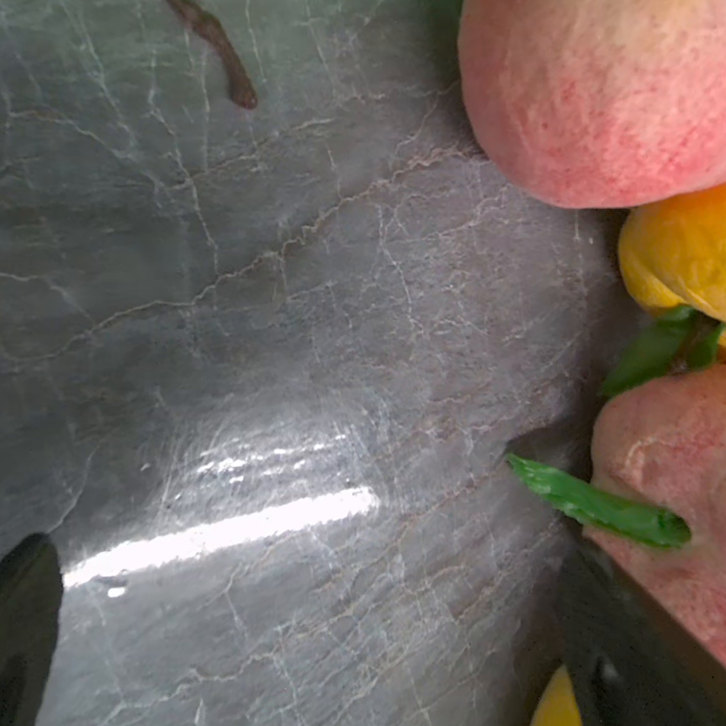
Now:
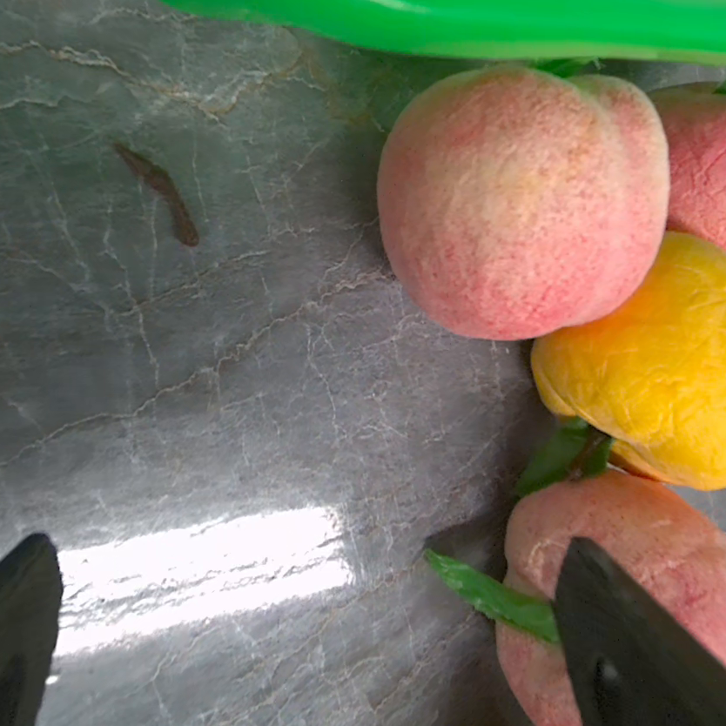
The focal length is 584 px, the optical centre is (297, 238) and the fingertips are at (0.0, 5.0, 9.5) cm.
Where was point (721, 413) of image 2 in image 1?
out of view
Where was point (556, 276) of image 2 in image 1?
[703, 114]
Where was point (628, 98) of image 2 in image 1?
out of view
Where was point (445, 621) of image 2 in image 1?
[527, 529]
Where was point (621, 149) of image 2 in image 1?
out of view
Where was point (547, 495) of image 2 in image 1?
[644, 392]
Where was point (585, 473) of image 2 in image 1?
[691, 365]
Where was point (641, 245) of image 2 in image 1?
out of view
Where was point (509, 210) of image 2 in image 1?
[651, 29]
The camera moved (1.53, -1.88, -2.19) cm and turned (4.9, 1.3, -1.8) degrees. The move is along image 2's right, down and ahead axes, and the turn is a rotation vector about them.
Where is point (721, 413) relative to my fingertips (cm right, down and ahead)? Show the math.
Match in image 1: out of view, so can't triangulate
Depth ~ 16.3 cm
Right of the camera ~ 11.8 cm
Down from the camera ~ 4.6 cm
Offset = (right, down, depth) - fingertips = (11.8, 4.6, 16.3) - (0.0, 5.0, 9.5) = (11.8, -0.4, 6.8) cm
Between the fingers? no
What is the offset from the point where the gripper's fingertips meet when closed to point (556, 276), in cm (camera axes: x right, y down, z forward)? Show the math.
Match in image 1: (703, 114)
Lens distortion: small
With the camera's turn undone = (703, 114) rotated by (-4.9, -1.3, 1.8) degrees = (681, 179)
Disparity in x = 681 - 556 = 125 px
Pixels from centre = 681 - 297 = 384 px
Depth = (focal length * move right - pixels from centre * move ahead) / disparity = (584 * 1.53 - 384 * (-2.19)) / 125 = (893.52 - (-840.96)) / 125 = 1734.48 / 125 = 13.9 cm
Right of the camera = (x - centre x) * depth / focal length = (556 - 297) * 13.9 / 584 = 6.2 cm
Down from the camera = (y - centre y) * depth / focal length = (276 - 238) * 13.9 / 584 = 0.9 cm
Offset = (right, down, depth) - fingertips = (6.2, 0.9, 13.9) - (0.0, 5.0, 9.5) = (6.2, -4.1, 4.4) cm
Between the fingers? no
